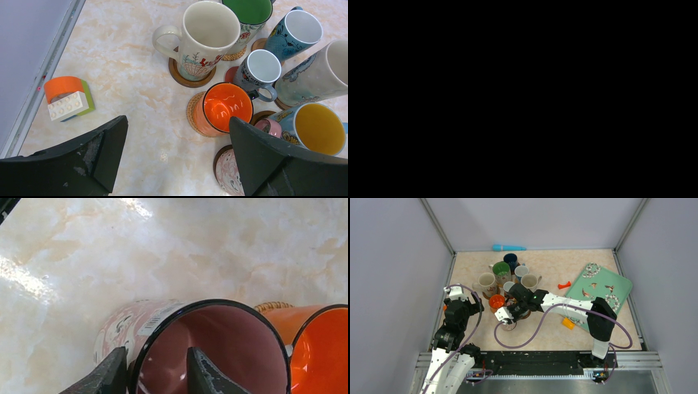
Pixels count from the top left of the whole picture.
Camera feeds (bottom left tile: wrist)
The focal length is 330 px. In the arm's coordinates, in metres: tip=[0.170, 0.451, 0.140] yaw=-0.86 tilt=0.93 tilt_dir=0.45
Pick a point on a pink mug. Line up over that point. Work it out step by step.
Pink mug: pixel (249, 356)
Going straight down, the gripper lands at: (109, 340)
Error right in the picture ≈ 0.065 m
Error up in the picture ≈ -0.004 m
Picture right, in the arm's axes = (cos(yaw), sin(yaw)) = (cos(-0.86), sin(-0.86)) = (0.652, -0.758)
Picture up, in the arm's axes = (-sin(yaw), cos(yaw)) = (0.758, 0.652)
Move = error right · picture right + error up · picture up = 0.065 · (0.652, -0.758) + (-0.004) · (0.758, 0.652) = (0.039, -0.052) m
New position = tip + move = (0.170, 0.451) + (0.039, -0.052) = (0.209, 0.399) m
Distance to move = √(0.039² + (-0.052)²) = 0.065 m
Lined up before the move (within 0.02 m)? 0.065 ≥ 0.02, so no
